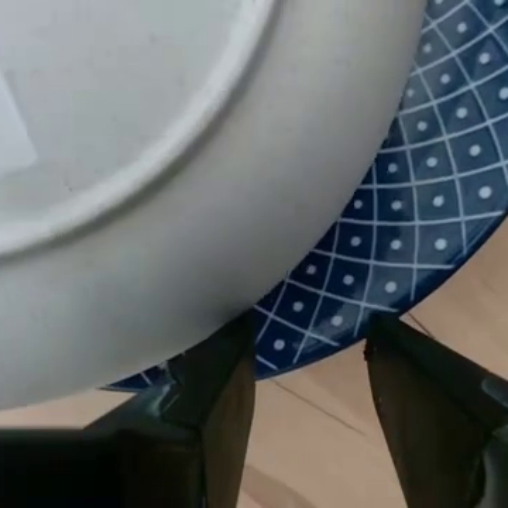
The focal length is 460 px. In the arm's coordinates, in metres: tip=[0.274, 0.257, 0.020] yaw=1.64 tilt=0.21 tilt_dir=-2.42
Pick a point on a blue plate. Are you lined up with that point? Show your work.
Blue plate: at (460, 155)
Spot straight below the gripper: (320, 326)
Offset right in the image ≈ 0.032 m
Offset up in the image ≈ 0.041 m
Image right, in the arm's axes = (cos(yaw), sin(yaw)) = (cos(1.64), sin(1.64)) = (-0.069, 0.998)
Image up, in the arm's axes = (-sin(yaw), cos(yaw)) = (-0.998, -0.069)
Move = offset right * image right + offset up * image up = 0.032 * (-0.069, 0.998) + 0.041 * (-0.998, -0.069) = (-0.043, 0.029) m
New position = tip + move = (0.274, 0.257) + (-0.043, 0.029) = (0.231, 0.286) m
Distance to move = sqrt((-0.043)^2 + 0.029^2) = 0.052 m
Lined up (within 0.02 m)? 0.052 >= 0.02, so no
